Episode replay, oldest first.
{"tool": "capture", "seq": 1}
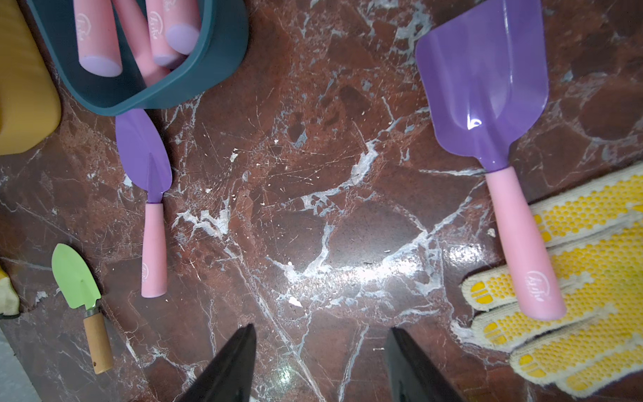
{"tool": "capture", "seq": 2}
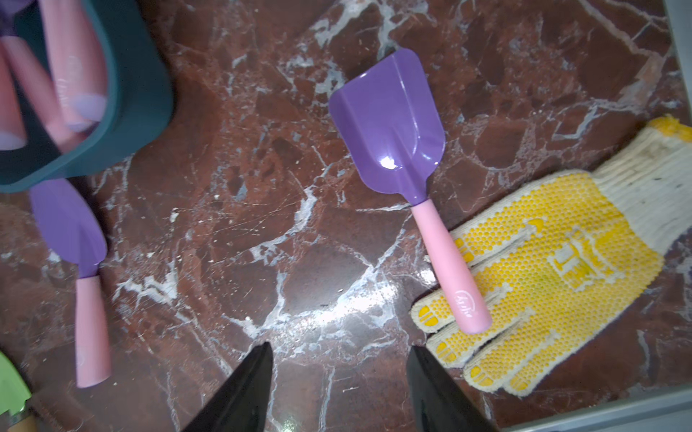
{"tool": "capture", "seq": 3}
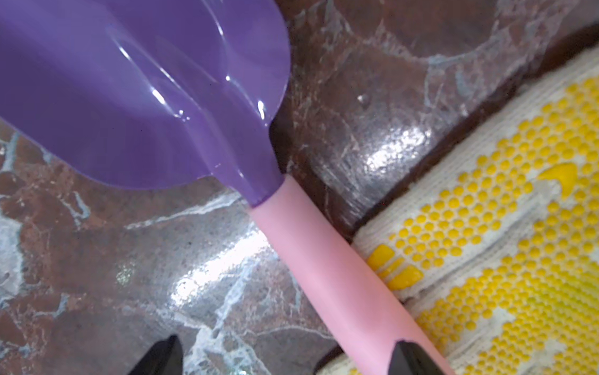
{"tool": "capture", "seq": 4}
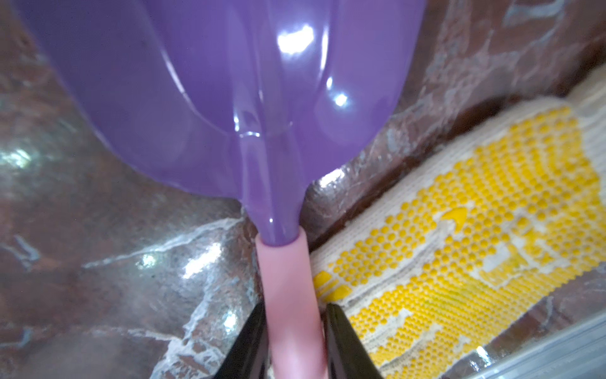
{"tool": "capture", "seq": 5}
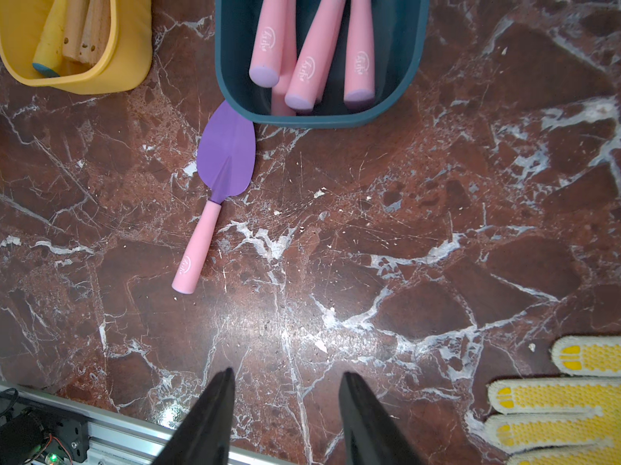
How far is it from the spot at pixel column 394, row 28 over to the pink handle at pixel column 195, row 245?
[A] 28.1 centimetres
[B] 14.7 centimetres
A
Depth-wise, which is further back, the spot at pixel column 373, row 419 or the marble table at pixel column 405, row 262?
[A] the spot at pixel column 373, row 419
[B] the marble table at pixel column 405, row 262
B
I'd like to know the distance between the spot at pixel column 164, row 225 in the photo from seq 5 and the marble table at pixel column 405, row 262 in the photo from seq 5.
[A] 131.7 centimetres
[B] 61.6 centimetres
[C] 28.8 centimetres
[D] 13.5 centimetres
C
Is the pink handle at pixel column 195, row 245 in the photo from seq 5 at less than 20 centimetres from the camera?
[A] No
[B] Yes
A
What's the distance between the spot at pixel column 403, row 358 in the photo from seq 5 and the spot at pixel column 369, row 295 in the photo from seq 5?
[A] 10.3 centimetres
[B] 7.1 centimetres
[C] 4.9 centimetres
B
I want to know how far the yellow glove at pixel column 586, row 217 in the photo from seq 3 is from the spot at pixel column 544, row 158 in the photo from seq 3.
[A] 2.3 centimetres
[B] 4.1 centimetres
A
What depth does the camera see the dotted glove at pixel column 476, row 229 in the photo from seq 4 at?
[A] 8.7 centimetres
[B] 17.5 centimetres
A
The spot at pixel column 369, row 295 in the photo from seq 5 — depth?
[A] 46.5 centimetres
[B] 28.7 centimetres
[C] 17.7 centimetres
B
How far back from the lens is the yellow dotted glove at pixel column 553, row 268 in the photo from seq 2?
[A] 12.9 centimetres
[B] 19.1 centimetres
B
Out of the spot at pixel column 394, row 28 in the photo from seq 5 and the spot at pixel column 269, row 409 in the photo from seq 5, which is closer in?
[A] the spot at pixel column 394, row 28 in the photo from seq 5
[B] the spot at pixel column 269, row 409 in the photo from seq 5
A
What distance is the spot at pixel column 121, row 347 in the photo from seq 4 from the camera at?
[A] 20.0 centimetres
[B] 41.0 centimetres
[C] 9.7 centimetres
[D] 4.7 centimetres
C
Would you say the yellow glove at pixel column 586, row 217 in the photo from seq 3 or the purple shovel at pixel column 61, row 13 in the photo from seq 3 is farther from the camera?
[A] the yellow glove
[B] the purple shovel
A
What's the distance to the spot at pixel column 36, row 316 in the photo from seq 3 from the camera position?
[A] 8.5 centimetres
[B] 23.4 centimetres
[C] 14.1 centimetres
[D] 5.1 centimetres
C
